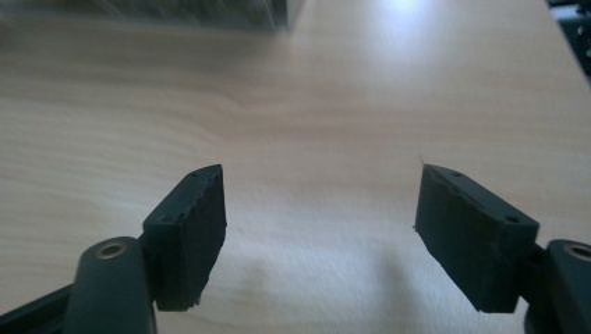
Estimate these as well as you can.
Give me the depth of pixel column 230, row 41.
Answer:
0.215 metres.
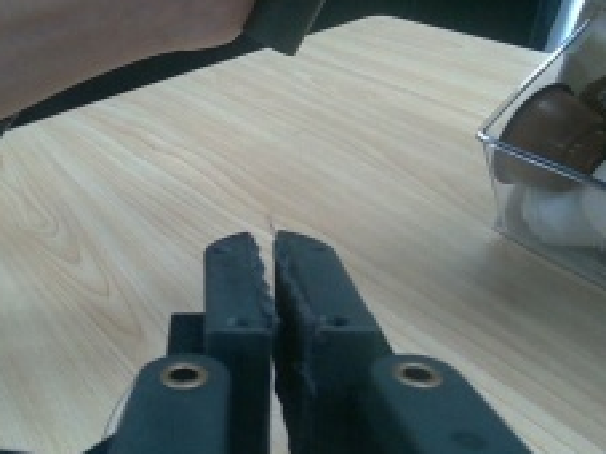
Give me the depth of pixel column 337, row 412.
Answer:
0.079 metres.
